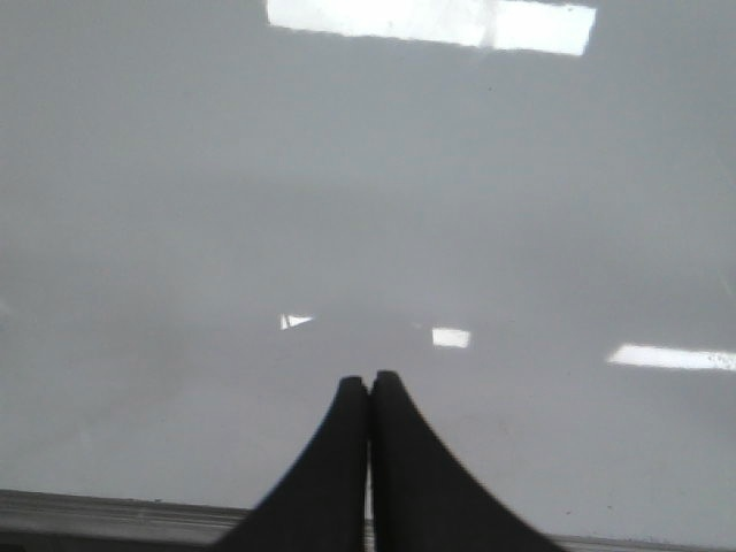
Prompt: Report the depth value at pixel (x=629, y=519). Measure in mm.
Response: 294 mm

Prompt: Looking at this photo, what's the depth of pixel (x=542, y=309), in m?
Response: 0.292 m

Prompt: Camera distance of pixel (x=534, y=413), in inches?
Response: 11.5 in

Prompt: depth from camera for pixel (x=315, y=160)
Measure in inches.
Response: 11.3 in

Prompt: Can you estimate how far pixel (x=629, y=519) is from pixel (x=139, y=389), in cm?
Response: 25.9 cm

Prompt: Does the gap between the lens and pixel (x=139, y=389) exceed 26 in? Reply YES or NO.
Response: NO

